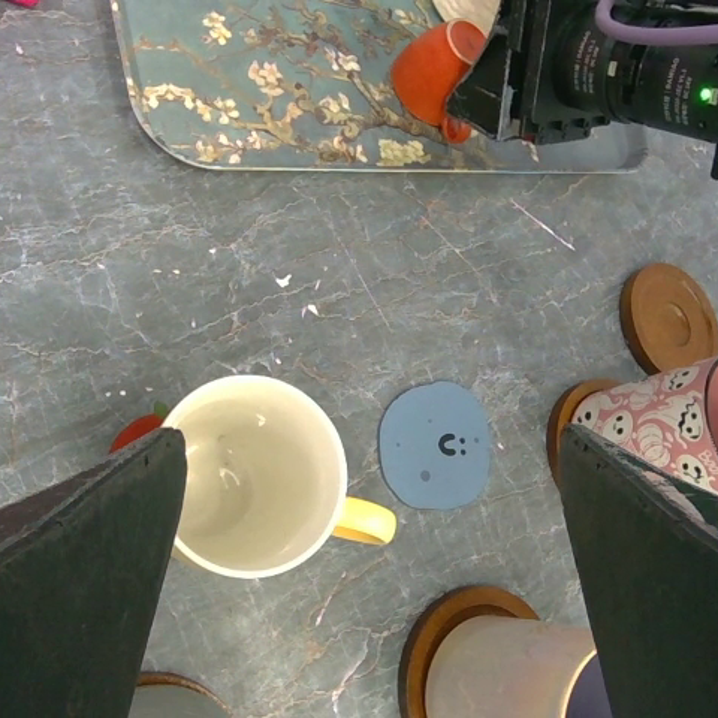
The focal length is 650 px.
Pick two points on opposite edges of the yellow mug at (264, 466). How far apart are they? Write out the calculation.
Real span ≈ 8.0 cm
Edges: (240, 376), (293, 568)
Apparent span = √((293 - 240)² + (568 - 376)²) = 199 px
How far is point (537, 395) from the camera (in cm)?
47.1
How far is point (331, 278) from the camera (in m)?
0.42
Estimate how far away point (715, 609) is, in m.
0.08
